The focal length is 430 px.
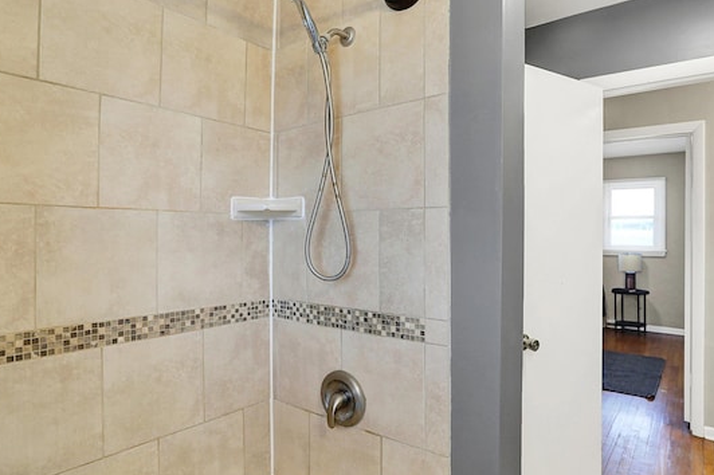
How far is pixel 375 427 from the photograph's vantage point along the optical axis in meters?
1.36

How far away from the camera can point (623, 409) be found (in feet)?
11.2

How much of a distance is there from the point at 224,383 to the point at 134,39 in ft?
3.74

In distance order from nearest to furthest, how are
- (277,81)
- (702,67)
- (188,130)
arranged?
(188,130), (277,81), (702,67)

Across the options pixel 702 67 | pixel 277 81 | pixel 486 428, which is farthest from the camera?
pixel 702 67

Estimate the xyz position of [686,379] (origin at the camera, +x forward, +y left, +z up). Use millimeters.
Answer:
(3166, -2489, -1069)

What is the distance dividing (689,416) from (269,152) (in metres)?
3.56

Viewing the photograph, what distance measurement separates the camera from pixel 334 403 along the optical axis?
1.36 meters

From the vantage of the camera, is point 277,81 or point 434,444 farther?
point 277,81

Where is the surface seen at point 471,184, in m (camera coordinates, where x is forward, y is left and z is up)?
(1.18, -0.32, 0.15)

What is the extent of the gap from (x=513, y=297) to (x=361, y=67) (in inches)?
34.1

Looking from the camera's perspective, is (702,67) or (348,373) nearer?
(348,373)

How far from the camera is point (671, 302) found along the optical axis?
5922 millimetres

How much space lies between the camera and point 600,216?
206 cm

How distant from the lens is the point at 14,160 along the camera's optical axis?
1.06 m

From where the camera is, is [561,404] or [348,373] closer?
[348,373]

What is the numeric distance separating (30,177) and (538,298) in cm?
175

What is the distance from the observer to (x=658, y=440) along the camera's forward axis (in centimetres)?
292

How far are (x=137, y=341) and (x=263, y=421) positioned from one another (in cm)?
61

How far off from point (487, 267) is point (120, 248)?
3.43 feet

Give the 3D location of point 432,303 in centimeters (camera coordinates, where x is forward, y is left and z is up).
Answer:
(124, -22, -19)

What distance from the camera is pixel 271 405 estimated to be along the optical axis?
1.67m

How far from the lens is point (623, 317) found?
6.27 m
